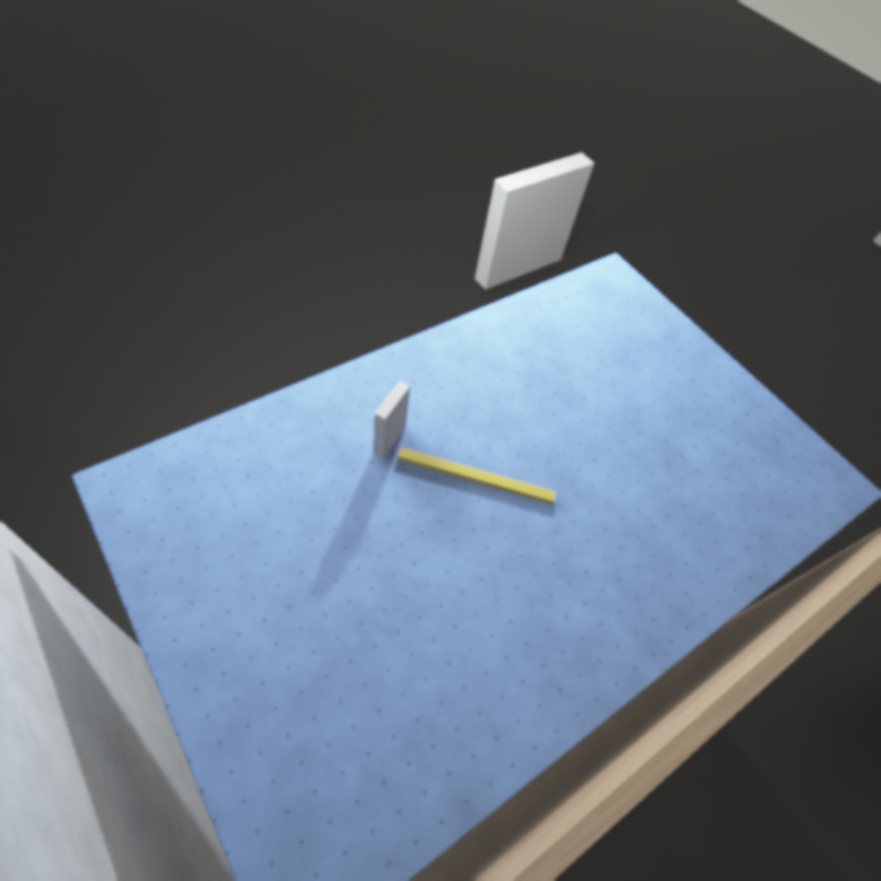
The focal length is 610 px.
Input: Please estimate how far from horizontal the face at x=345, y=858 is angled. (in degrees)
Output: 0 degrees.
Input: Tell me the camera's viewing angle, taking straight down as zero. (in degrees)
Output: 34 degrees.
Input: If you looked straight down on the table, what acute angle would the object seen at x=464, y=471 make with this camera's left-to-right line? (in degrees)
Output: 15 degrees.
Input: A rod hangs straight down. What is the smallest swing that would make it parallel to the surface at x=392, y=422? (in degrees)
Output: 1 degree.
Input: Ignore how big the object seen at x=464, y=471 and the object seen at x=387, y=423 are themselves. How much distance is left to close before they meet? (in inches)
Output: 0.6 inches.
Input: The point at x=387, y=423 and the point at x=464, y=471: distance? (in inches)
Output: 5.4 inches.
